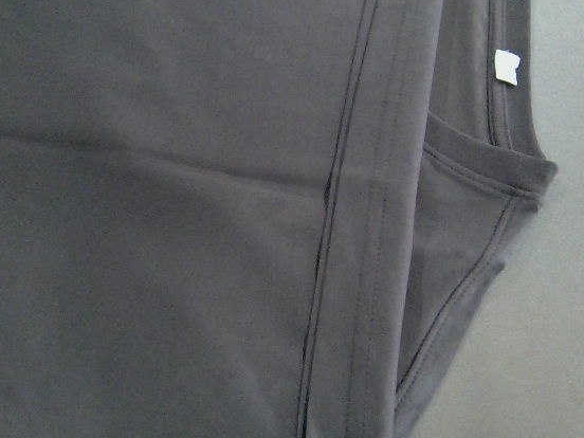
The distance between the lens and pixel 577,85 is 26.0 centimetres.
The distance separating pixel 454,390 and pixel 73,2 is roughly 24.6 centimetres.
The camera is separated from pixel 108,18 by 23.5 centimetres.
